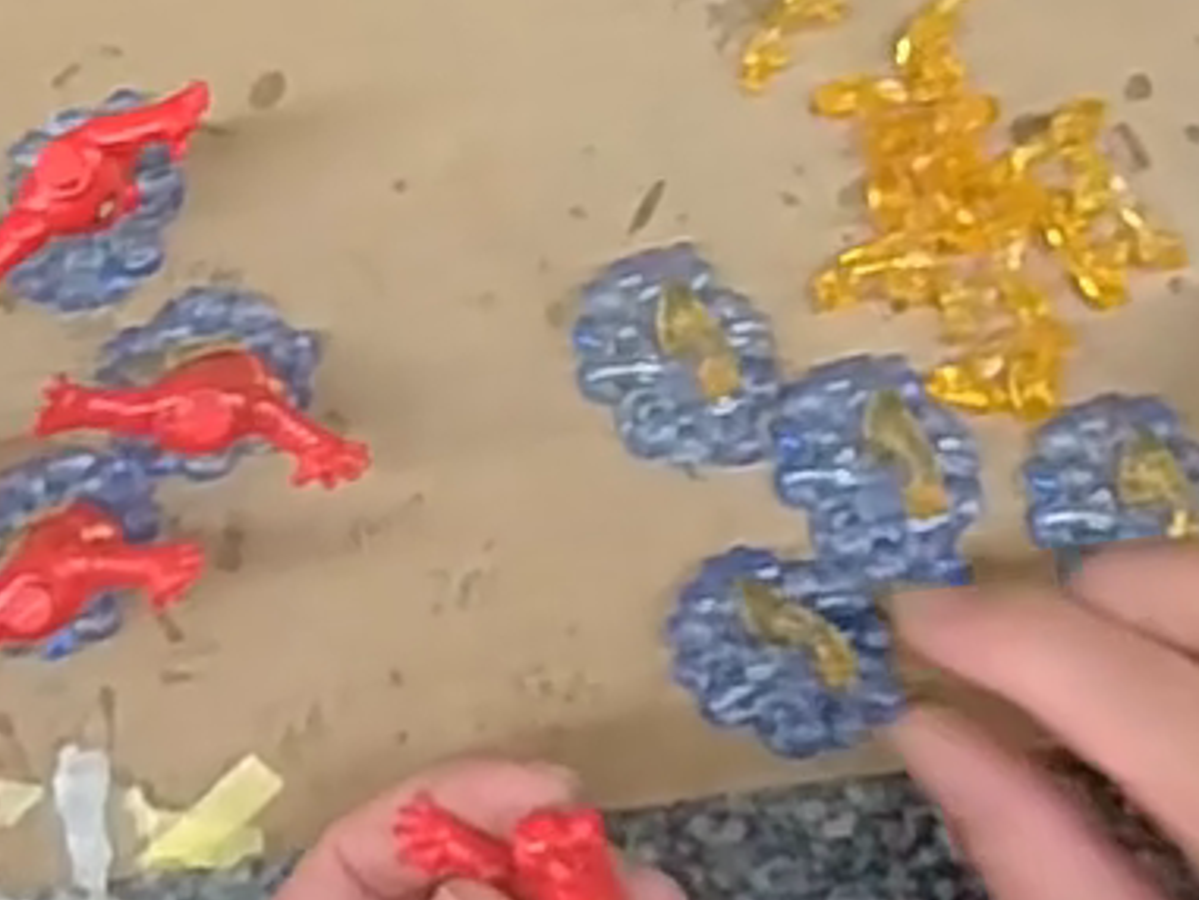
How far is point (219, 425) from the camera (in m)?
0.29
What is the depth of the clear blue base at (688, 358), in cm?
31.1
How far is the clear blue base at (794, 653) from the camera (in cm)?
30.3
